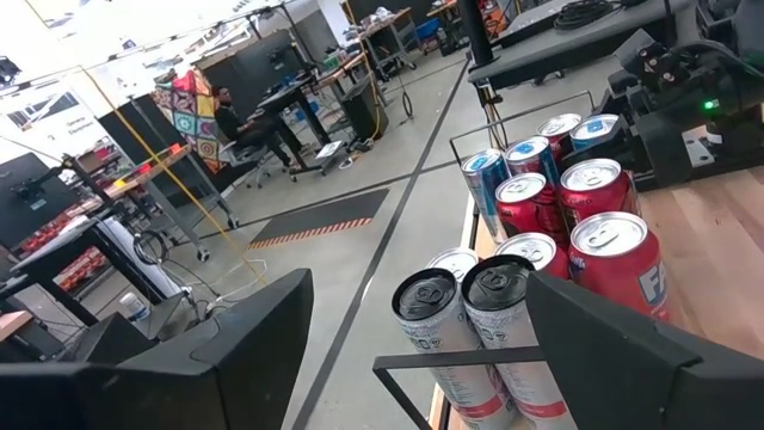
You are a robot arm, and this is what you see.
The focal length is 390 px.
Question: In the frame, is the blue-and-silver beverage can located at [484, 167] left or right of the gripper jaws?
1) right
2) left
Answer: 1)

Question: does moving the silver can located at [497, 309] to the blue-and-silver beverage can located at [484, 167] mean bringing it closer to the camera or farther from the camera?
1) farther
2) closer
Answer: 1)

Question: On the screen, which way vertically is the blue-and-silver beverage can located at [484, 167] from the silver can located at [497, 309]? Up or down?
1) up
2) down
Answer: 1)

